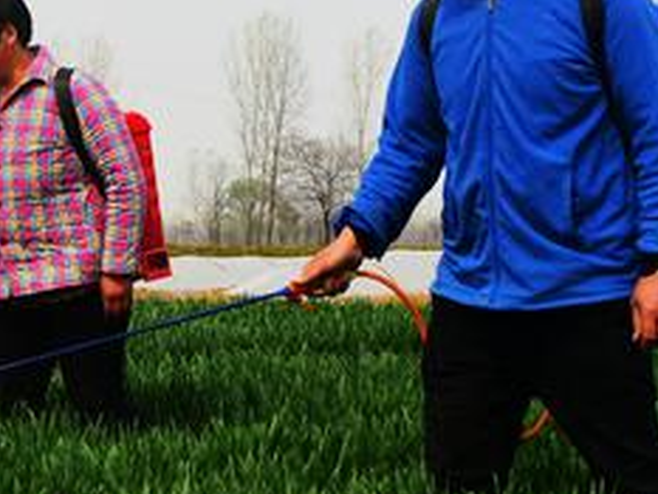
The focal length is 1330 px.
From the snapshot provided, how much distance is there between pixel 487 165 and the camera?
10.7 ft

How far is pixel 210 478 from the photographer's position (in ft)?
11.7

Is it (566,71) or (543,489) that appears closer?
(566,71)

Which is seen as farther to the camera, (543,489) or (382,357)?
(382,357)

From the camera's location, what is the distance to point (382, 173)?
3.57 m

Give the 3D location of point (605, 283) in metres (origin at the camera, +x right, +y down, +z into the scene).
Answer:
(0.63, 0.08, 3.16)

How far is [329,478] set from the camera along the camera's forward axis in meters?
3.89

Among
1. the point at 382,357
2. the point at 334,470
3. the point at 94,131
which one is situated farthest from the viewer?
the point at 382,357

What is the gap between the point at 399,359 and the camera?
22.8 feet

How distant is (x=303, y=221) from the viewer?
49472 millimetres

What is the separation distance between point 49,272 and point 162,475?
3.63 feet

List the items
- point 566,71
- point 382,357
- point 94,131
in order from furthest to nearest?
point 382,357 > point 94,131 > point 566,71

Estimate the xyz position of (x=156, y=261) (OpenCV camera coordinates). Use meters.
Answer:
(-0.62, 0.05, 4.76)

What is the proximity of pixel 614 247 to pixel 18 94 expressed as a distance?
2326mm

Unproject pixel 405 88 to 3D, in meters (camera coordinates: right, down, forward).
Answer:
(0.20, -0.42, 3.58)

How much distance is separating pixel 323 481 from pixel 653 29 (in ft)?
5.16

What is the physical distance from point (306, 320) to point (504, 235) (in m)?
5.42

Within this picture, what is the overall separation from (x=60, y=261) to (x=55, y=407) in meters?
0.71

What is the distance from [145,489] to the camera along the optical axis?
126 inches

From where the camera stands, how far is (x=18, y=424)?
4.53 m

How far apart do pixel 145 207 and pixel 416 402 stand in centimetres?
141

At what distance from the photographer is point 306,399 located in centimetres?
541

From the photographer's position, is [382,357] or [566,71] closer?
[566,71]
